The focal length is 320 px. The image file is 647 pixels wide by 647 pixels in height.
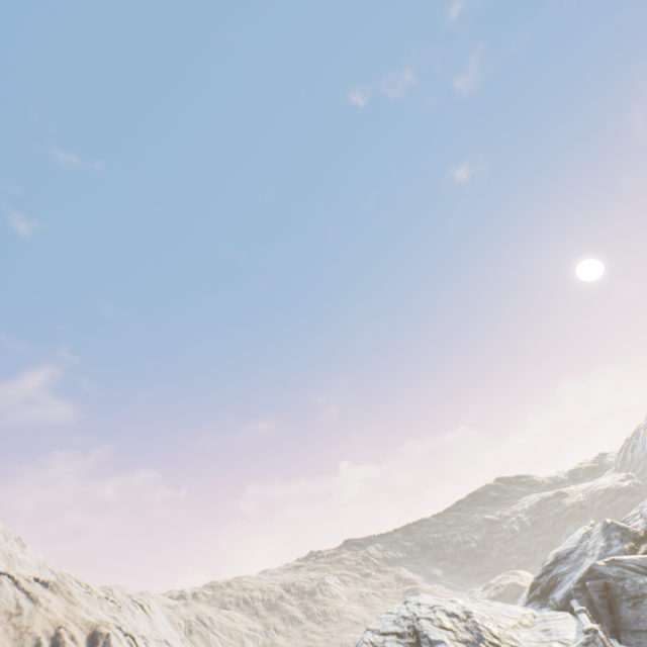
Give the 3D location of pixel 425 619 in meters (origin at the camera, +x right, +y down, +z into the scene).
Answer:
(7.62, 22.17, 24.25)

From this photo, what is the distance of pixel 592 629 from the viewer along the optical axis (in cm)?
1662

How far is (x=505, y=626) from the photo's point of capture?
25.1m

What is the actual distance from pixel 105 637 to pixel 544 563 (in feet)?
151

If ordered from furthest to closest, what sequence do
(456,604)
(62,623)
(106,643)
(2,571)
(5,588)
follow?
(2,571) → (5,588) → (62,623) → (106,643) → (456,604)

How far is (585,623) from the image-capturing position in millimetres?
19016

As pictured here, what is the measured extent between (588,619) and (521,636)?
184 inches

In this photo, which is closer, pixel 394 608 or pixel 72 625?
pixel 394 608

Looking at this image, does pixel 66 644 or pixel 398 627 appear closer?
pixel 398 627

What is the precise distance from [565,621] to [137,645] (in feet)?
134

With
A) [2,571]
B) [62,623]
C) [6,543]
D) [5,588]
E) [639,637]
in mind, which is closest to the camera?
[639,637]

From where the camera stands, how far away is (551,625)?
75.4ft

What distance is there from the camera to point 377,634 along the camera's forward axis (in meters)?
24.2

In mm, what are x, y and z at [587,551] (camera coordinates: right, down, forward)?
(23992, 20689, 29359)

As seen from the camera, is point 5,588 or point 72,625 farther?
point 5,588

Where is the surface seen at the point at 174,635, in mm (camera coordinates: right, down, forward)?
(-28117, 58808, 61000)

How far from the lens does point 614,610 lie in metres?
22.9

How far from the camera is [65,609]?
3712cm

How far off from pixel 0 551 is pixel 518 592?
9668 centimetres

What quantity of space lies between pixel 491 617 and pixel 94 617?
1686 inches

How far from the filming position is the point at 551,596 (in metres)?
29.3

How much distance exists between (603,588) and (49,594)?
57.2 metres

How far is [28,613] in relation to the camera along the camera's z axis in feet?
114
